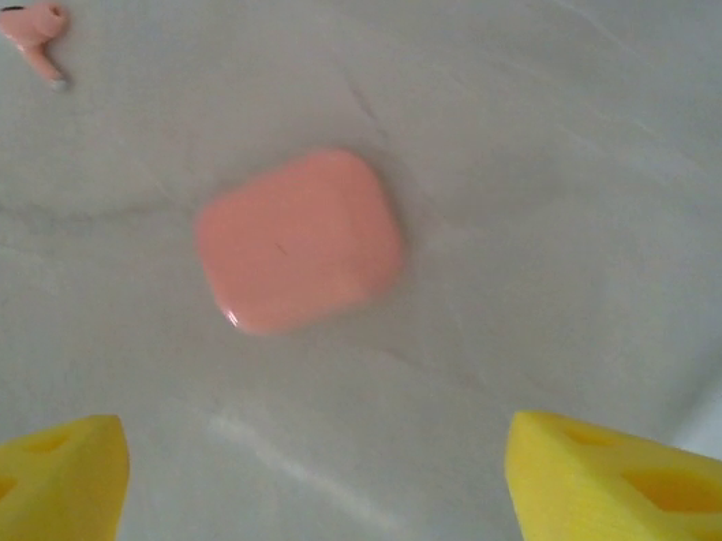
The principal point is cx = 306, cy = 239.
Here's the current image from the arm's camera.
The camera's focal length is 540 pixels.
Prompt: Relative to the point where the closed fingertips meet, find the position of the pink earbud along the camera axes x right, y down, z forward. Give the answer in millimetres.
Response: (-98, -110, 94)

